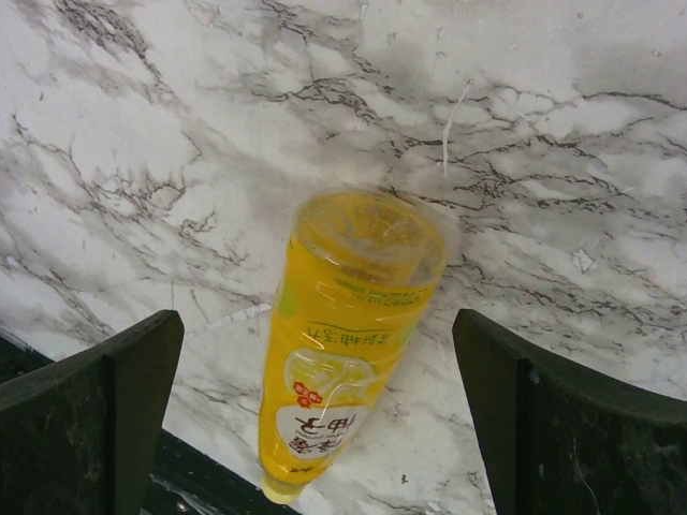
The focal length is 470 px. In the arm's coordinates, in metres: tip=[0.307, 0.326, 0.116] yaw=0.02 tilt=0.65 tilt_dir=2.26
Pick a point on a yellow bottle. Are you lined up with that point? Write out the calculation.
Yellow bottle: pixel (365, 260)
Spot straight below the gripper: (352, 281)
Gap right in the image ≈ 0.002 m
Gap up in the image ≈ 0.007 m
Image right, in the arm's axes = (cos(yaw), sin(yaw)) = (cos(0.02), sin(0.02)) = (1.000, 0.020)
Image up, in the arm's axes = (-sin(yaw), cos(yaw)) = (-0.020, 1.000)
Move = gap right × image right + gap up × image up = 0.002 × (1.000, 0.020) + 0.007 × (-0.020, 1.000) = (0.002, 0.007) m
Goal = tip + move = (0.307, 0.326) + (0.002, 0.007) = (0.309, 0.333) m
Distance to move = √(0.002² + 0.007²) = 0.007 m
Lined up (within 0.02 m)? 0.007 < 0.02, so yes
